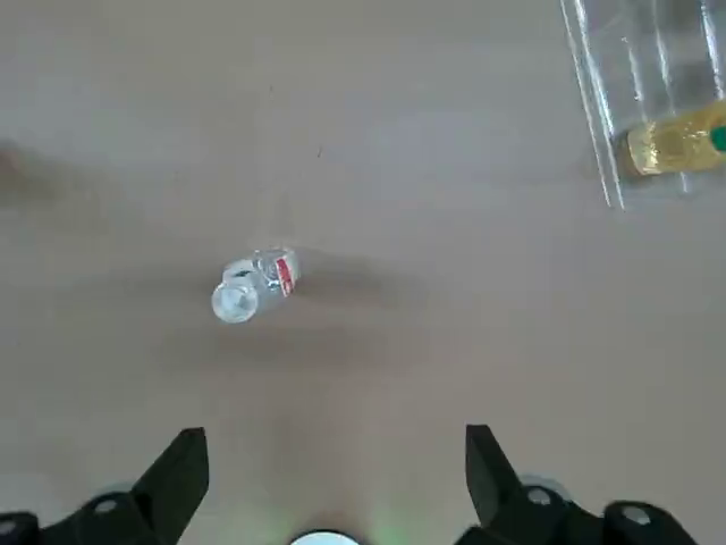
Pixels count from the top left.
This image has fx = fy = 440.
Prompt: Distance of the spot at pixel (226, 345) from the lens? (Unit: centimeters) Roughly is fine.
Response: Around 62 cm.

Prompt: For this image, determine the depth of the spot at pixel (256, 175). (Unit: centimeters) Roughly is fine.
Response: 58 cm from the camera.

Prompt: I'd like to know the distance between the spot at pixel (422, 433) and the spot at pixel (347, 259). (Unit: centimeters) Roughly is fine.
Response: I'd say 27 cm.

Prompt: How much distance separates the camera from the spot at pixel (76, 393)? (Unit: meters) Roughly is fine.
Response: Its depth is about 0.65 m.

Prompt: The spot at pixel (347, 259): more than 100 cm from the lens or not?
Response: no

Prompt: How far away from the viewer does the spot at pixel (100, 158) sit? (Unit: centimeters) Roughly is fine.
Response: The camera is 59 cm from the spot at pixel (100, 158).

